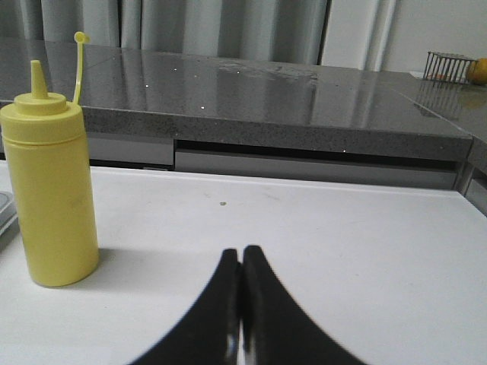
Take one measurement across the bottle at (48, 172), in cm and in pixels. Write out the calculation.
True span ~ 18.8 cm
Edges: (43, 75), (54, 286)
Span in the image = sqrt((54 - 43)**2 + (286 - 75)**2) = 211 px
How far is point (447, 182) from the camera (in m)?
0.621
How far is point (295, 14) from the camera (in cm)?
110.6
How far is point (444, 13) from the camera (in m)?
1.065
